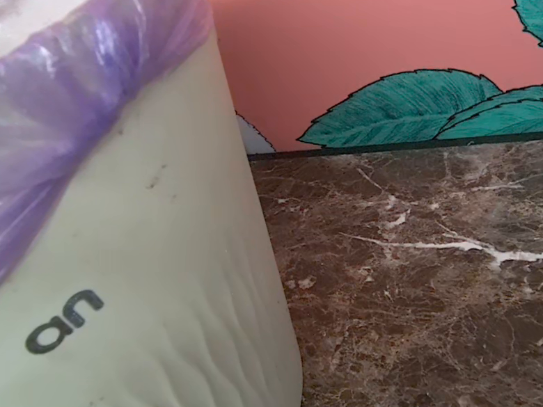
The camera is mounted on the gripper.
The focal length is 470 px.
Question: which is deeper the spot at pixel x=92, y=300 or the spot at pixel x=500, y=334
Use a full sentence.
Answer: Between the spot at pixel x=92, y=300 and the spot at pixel x=500, y=334, the one lying at greater depth is the spot at pixel x=500, y=334.

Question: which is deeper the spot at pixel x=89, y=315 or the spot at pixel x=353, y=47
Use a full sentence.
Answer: Between the spot at pixel x=89, y=315 and the spot at pixel x=353, y=47, the one lying at greater depth is the spot at pixel x=353, y=47.

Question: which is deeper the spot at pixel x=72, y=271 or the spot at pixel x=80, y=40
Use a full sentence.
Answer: Between the spot at pixel x=72, y=271 and the spot at pixel x=80, y=40, the one lying at greater depth is the spot at pixel x=72, y=271.

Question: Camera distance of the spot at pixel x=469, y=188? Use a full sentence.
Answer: From the viewpoint of this photo, the spot at pixel x=469, y=188 is 447 mm away.

